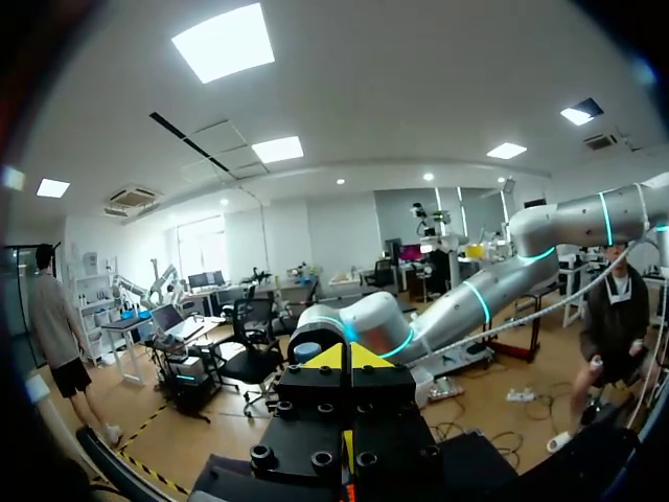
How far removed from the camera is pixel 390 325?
1.228 ft

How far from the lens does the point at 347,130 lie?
235.1 centimetres

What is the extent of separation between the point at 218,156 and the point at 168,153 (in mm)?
706

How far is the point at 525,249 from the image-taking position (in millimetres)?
344

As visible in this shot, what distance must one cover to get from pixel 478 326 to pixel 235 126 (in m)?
2.480

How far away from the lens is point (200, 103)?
3.952 ft

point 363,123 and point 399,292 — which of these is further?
point 399,292

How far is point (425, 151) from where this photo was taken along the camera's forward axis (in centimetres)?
312.4

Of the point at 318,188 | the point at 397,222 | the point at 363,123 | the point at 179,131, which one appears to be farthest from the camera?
the point at 397,222

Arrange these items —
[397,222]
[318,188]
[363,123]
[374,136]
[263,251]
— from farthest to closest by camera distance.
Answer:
[397,222] → [263,251] → [318,188] → [374,136] → [363,123]

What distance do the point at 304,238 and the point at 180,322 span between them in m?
3.456

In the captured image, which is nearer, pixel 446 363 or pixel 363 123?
pixel 446 363

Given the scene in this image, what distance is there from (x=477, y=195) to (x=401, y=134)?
4009mm

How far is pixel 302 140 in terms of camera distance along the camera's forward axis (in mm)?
2458

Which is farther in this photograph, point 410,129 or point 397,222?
point 397,222

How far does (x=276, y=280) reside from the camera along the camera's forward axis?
394.1 cm

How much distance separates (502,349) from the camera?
5.640 ft

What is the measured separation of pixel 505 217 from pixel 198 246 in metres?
8.545

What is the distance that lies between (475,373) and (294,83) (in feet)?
9.697

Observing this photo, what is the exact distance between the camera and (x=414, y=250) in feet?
16.293

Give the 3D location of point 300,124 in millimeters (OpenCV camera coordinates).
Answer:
(-486, -1499, 2076)

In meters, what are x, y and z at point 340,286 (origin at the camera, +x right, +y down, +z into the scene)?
(-0.067, 0.372, 3.332)

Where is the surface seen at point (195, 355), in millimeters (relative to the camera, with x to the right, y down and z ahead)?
(-1696, 1069, 1952)
